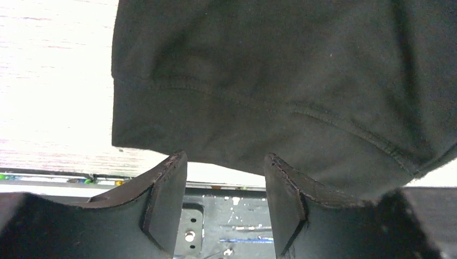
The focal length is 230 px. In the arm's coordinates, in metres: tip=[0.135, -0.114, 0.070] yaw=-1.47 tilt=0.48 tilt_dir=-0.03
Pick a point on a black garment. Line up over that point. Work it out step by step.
Black garment: pixel (313, 80)
Going straight down, the gripper lands at: (220, 124)
Gap right in the picture ≈ 0.077 m
Gap up in the picture ≈ 0.038 m
Picture right, in the arm's axes = (cos(yaw), sin(yaw)) = (cos(-1.47), sin(-1.47)) = (0.101, -0.995)
Picture up, in the arm's axes = (-sin(yaw), cos(yaw)) = (0.995, 0.101)
Move = gap right · picture right + gap up · picture up = 0.077 · (0.101, -0.995) + 0.038 · (0.995, 0.101) = (0.046, -0.073) m
Goal = tip + move = (0.135, -0.114) + (0.046, -0.073) = (0.181, -0.187) m
Length of the move = √(0.046² + (-0.073)²) = 0.086 m
Lined up before the move (within 0.02 m)? 0.086 ≥ 0.02, so no
